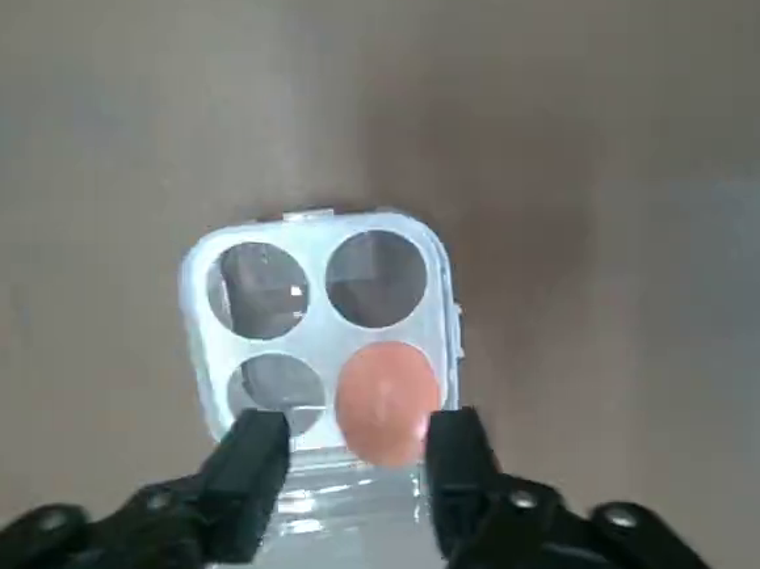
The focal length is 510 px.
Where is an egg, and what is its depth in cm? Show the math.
Position in the image: (386, 391)
Edge pixels: (364, 459), (407, 343)
Apparent size = √((407 - 364)² + (459 - 343)²) = 124 px
Real size ≈ 4.6 cm
Depth = focal length × real size / apparent size = 510 × 4.6 / 124 = 18.9 cm
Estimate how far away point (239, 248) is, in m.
0.20
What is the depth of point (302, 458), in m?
0.22
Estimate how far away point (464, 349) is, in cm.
23.6
